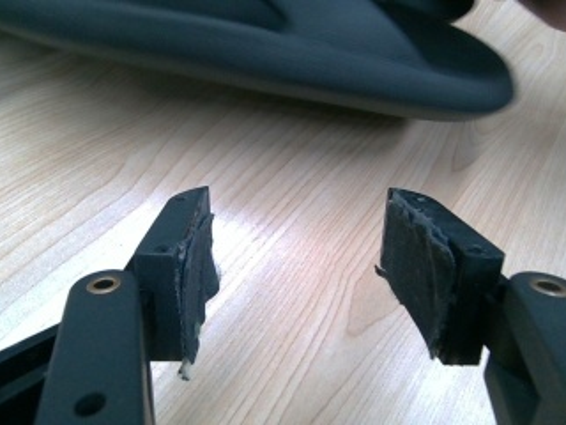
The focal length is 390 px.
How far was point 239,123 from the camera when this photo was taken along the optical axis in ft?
0.690

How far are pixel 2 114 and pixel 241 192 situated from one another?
4.69 inches

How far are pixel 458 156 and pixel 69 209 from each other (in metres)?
0.221

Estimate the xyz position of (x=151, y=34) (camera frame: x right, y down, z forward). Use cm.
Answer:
(-5.4, -7.3, 15.4)

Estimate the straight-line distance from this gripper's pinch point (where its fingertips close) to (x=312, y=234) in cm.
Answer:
7.5

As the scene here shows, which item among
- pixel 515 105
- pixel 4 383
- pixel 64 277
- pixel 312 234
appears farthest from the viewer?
pixel 515 105

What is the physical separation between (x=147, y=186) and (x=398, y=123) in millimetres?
159

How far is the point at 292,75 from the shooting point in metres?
0.172

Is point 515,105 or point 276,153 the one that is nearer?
point 276,153

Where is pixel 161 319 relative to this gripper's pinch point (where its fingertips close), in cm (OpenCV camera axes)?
(-2.7, 1.4, -3.8)

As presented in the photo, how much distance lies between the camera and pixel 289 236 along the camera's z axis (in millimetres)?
185

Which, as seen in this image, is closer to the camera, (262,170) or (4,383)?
(4,383)

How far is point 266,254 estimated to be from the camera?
0.580 feet

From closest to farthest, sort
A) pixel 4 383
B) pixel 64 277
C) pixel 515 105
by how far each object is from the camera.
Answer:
1. pixel 4 383
2. pixel 64 277
3. pixel 515 105

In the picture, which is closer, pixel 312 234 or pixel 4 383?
pixel 4 383

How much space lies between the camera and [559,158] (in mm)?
272

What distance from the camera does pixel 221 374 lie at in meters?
0.147

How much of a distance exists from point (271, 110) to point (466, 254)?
0.165m

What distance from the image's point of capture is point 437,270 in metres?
0.084

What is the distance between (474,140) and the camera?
0.257 meters

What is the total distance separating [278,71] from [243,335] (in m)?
0.114

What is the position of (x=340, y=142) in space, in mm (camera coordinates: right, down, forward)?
(33, -40, 223)

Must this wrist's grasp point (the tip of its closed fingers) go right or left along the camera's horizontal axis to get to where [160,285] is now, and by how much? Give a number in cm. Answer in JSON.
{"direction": "left", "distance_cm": 2.7}

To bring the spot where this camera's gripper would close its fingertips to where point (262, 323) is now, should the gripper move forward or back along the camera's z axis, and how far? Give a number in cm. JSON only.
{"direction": "forward", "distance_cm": 4.7}

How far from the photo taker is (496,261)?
0.076m

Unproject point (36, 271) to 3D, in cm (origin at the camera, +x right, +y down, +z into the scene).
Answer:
(-9.7, 2.3, 14.5)

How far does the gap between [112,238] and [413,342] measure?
14.1 centimetres
